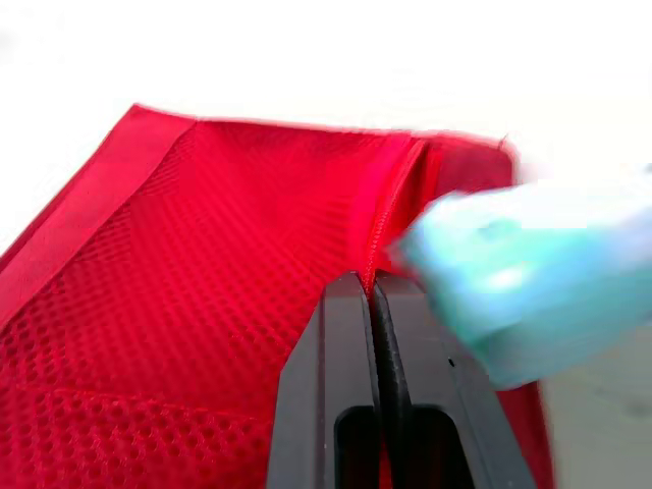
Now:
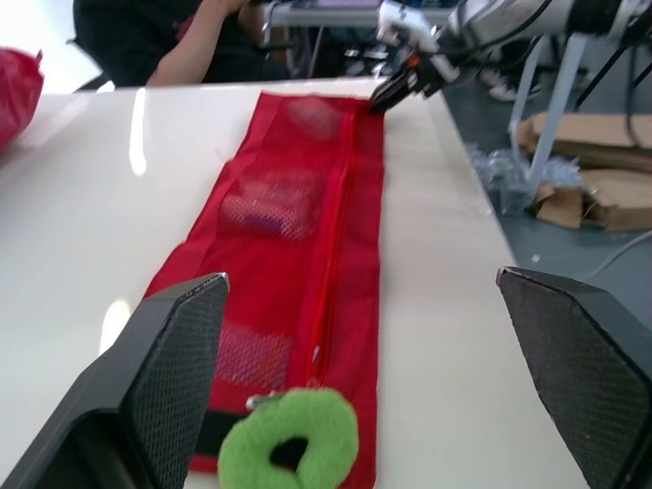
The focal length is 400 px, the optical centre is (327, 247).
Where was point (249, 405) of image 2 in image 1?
out of view
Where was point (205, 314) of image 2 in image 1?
on the gripper
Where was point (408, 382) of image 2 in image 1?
out of view
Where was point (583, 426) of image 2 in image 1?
on the gripper
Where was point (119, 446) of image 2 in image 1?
on the gripper
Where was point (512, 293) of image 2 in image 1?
on the gripper
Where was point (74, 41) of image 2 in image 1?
out of view
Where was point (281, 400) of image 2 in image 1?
out of view
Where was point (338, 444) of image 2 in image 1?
out of view
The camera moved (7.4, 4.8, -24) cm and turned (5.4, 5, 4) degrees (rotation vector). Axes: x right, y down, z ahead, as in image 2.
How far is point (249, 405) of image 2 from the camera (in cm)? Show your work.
Match in image 1: out of view, so can't triangulate
Depth by eye ≈ 23.1 cm
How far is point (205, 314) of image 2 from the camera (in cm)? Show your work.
Match in image 1: it moves with the camera, so can't triangulate
Depth by eye ≈ 8.6 cm
